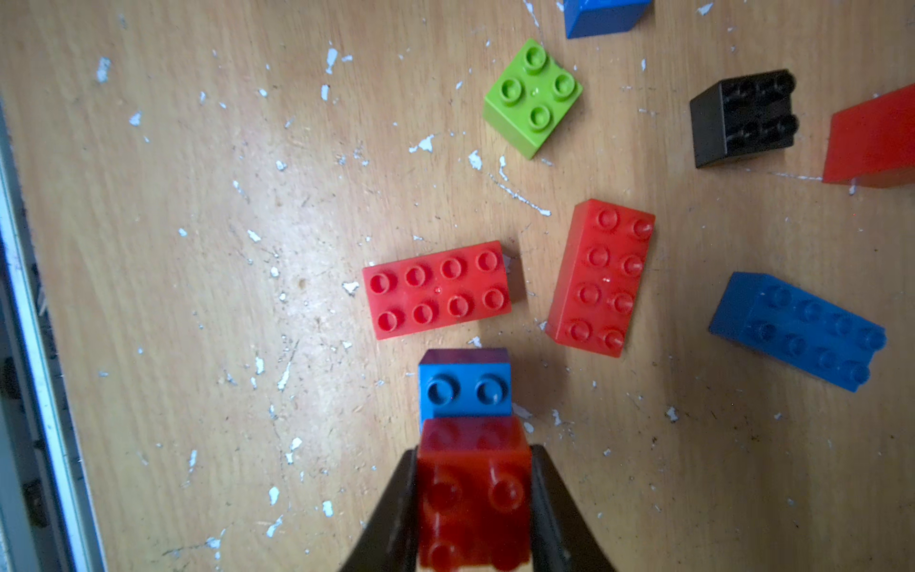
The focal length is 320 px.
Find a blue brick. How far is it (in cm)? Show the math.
Position in the image: (465, 391)
Edge pixels: (418, 387), (510, 384)
Apparent span = sqrt((510 - 418)^2 + (387 - 384)^2) = 92 px
Real span ≈ 2.9 cm
Depth = focal length * real span / apparent span = 320 * 2.9 / 92 = 10.1 cm
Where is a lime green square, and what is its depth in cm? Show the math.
Position in the image: (532, 96)
Edge pixels: (501, 75), (560, 121)
Apparent span = sqrt((560 - 501)^2 + (121 - 75)^2) = 75 px
Real span ≈ 3.1 cm
Depth = focal length * real span / apparent span = 320 * 3.1 / 75 = 13.2 cm
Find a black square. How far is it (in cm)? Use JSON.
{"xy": [743, 118], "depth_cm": 14.1}
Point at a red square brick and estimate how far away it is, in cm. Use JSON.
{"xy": [472, 495], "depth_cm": 7.8}
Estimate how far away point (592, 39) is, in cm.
15.4
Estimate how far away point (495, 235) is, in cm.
16.1
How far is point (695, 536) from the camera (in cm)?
17.4
